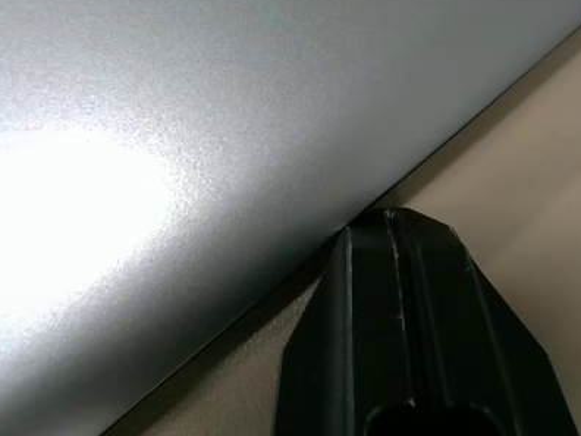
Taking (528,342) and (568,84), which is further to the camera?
(568,84)

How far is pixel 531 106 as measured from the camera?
0.102 m

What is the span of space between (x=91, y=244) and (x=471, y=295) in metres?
0.050

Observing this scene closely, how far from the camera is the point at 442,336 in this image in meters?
0.064

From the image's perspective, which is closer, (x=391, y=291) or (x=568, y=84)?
(x=391, y=291)

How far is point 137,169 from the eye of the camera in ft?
0.268

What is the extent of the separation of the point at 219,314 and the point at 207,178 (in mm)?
19

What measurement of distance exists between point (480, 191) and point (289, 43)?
40mm

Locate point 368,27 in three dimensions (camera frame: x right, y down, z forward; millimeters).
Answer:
(12, -30, 87)

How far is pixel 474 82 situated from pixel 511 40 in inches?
0.46

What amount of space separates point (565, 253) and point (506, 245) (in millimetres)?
11

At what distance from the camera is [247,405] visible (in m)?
0.085

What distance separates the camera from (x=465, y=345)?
64 mm

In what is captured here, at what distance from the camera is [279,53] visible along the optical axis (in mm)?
85

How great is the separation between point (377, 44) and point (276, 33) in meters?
0.016

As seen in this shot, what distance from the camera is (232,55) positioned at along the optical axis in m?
0.084

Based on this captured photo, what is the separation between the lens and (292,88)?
0.277ft

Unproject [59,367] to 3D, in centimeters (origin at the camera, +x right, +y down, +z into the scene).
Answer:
(-3.0, 1.9, 7.9)

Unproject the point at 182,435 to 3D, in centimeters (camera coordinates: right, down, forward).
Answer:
(-1.5, 3.1, 8.5)

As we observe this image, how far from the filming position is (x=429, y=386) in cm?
6.1

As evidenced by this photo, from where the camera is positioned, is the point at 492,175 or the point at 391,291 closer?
the point at 391,291
